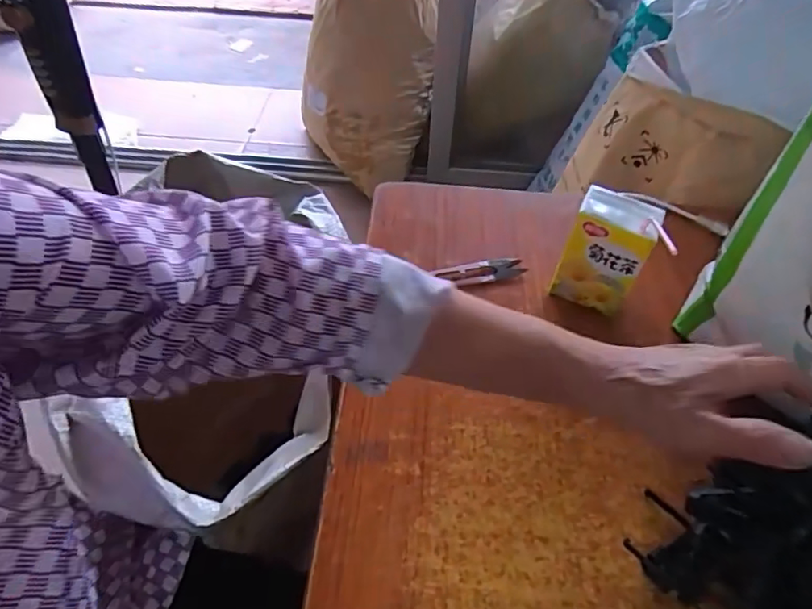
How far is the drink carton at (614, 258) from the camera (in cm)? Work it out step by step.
Edge pixels: (629, 196), (587, 308)
Real span ≈ 10.6 cm
Apparent span = √((629 - 587)² + (308 - 196)²) = 120 px
Focal length ≈ 540 px
Distance = focal length × real span / apparent span = 540 × 10.6 / 120 = 47.7 cm
